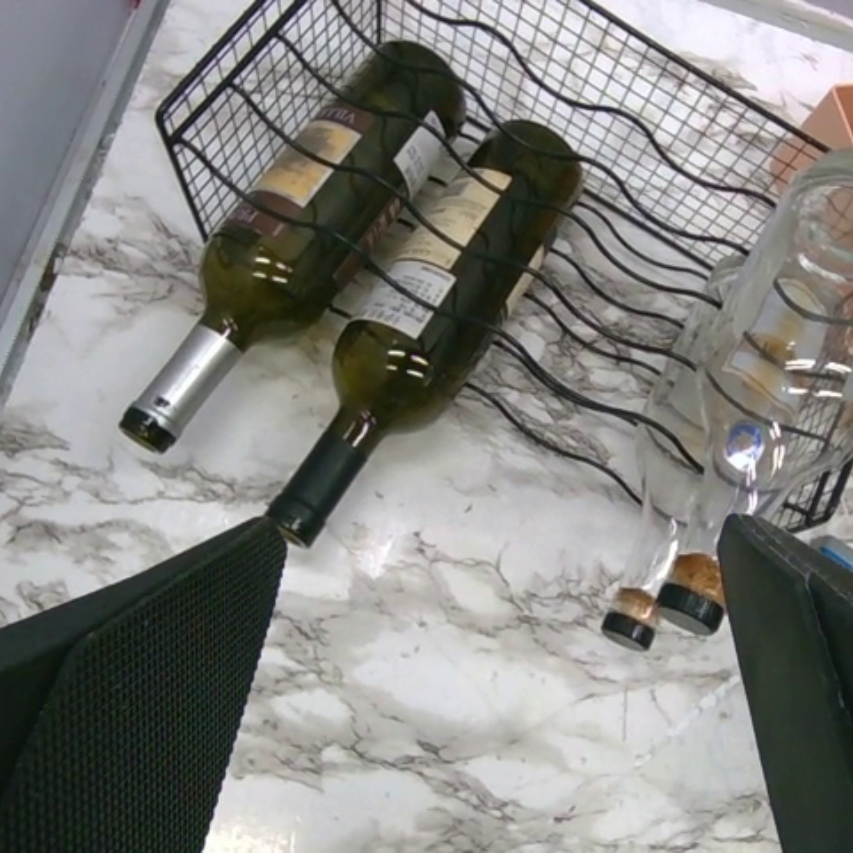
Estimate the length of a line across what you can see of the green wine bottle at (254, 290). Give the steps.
Real size ≈ 28.9 cm
Edge pixels: (134, 440), (440, 59)
Apparent size = √((440 − 134)² + (440 − 59)²) = 489 px
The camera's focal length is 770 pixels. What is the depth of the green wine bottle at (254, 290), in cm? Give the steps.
Distance from the camera = focal length × real size / apparent size = 770 × 28.9 / 489 = 45.5 cm
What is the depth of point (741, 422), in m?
0.35
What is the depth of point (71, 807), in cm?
8.1
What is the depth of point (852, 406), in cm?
34.7
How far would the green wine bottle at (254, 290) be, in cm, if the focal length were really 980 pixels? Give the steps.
Distance from the camera = focal length × real size / apparent size = 980 × 28.9 / 489 = 57.9 cm
